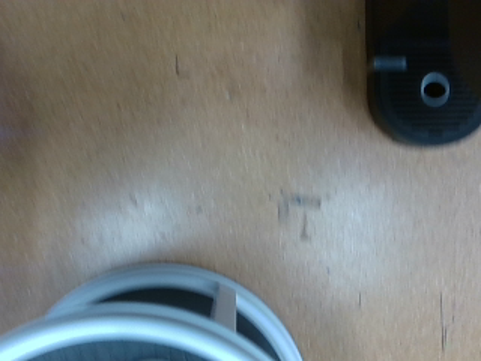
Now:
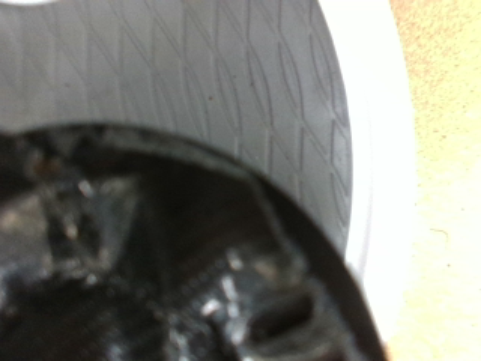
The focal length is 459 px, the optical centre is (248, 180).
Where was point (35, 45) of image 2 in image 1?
out of view
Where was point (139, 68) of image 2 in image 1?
out of view
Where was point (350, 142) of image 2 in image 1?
out of view
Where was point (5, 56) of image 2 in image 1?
out of view
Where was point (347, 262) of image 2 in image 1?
out of view
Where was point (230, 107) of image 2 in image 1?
out of view
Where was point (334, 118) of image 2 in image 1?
out of view
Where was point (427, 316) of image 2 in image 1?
out of view
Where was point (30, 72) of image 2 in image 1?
out of view
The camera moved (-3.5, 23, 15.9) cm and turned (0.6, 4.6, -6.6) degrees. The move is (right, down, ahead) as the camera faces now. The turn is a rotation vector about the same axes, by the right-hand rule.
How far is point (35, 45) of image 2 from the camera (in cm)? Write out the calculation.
Match in image 1: out of view, so can't triangulate
Estimated depth: about 13.8 cm
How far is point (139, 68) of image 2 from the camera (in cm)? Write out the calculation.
Match in image 1: out of view, so can't triangulate
Estimated depth: about 14.0 cm
